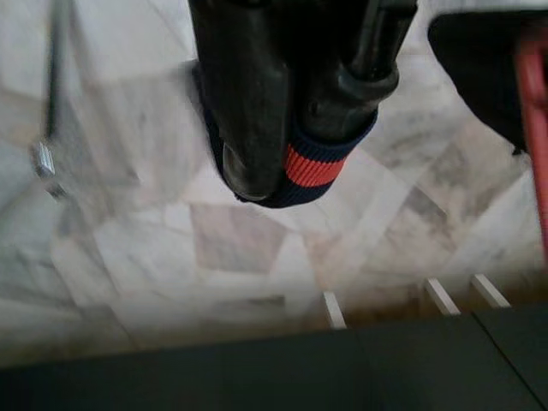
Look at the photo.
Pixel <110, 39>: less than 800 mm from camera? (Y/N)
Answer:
Y
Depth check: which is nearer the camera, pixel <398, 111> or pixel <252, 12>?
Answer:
pixel <252, 12>
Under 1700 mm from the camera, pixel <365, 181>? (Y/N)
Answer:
Y
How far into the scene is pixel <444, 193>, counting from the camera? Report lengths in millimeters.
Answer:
approx. 1000 mm
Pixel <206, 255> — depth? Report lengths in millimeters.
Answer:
approx. 998 mm
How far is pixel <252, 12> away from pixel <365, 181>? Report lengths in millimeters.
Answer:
approx. 893 mm
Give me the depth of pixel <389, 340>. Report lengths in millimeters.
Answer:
approx. 926 mm
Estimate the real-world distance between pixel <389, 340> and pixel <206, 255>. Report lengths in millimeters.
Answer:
approx. 562 mm
